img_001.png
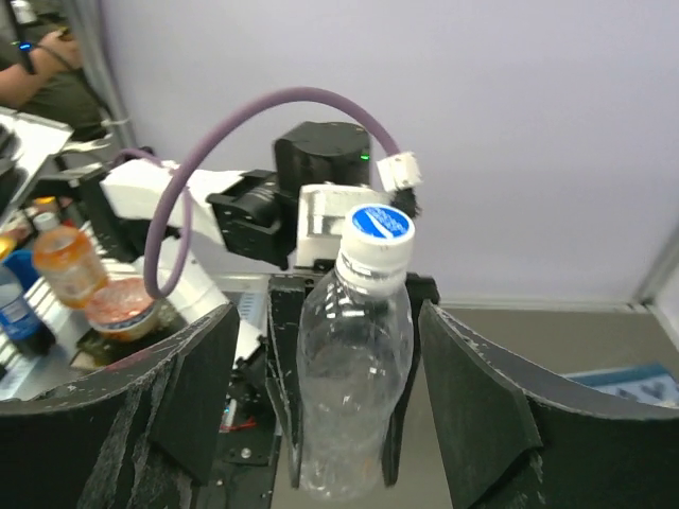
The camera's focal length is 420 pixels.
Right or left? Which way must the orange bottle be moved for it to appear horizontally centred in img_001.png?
Right
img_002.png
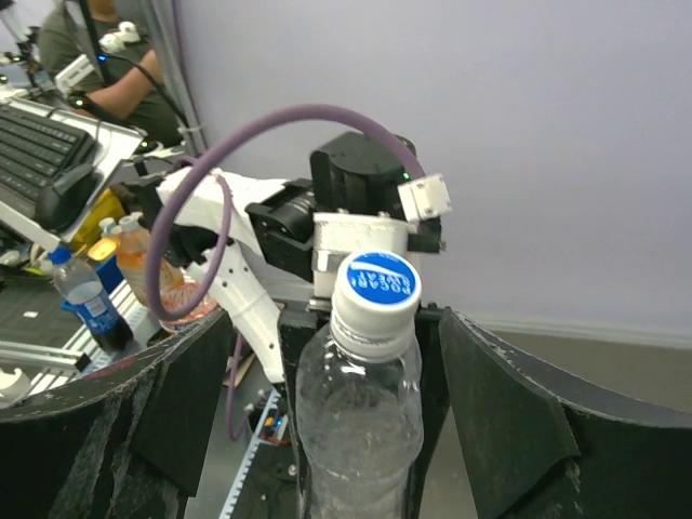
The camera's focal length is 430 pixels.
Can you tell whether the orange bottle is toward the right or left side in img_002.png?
Left
